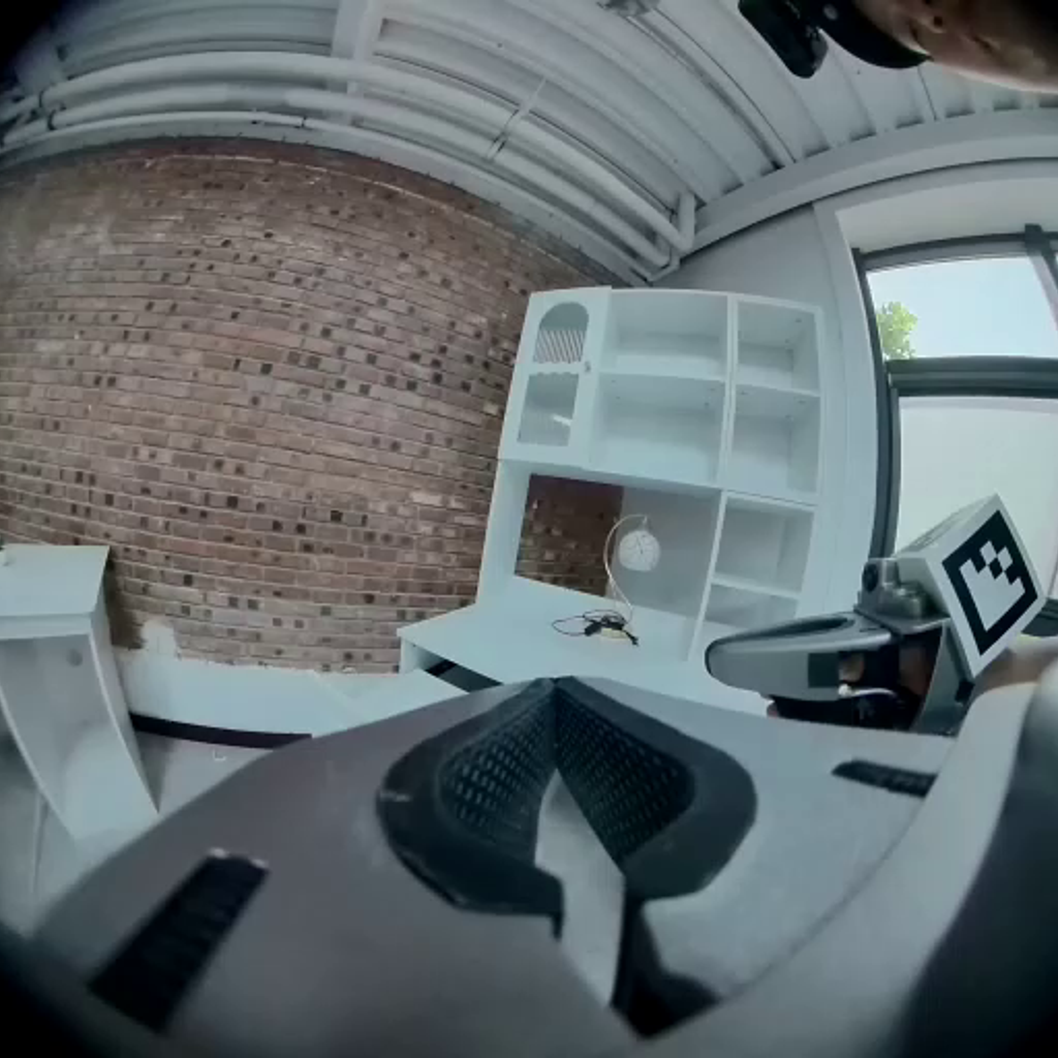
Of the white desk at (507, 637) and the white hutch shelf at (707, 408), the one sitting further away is the white hutch shelf.
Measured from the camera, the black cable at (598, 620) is 103.5 centimeters away.
